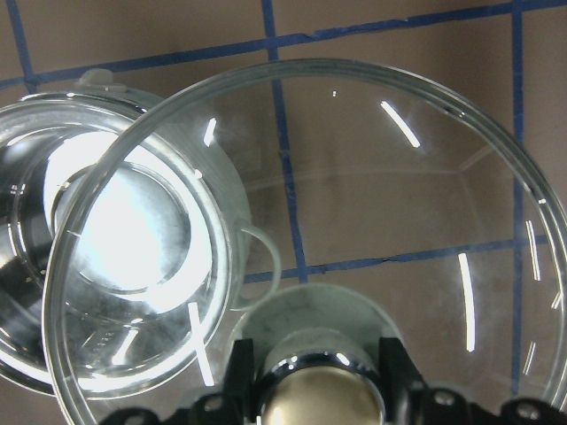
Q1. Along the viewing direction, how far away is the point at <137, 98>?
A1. It's about 0.308 m away.

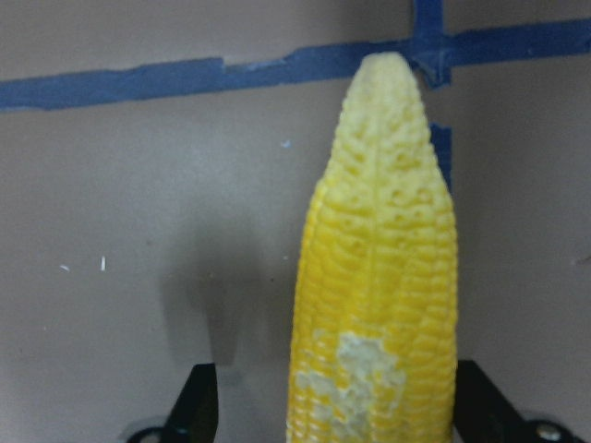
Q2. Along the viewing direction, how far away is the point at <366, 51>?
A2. It's about 0.122 m away.

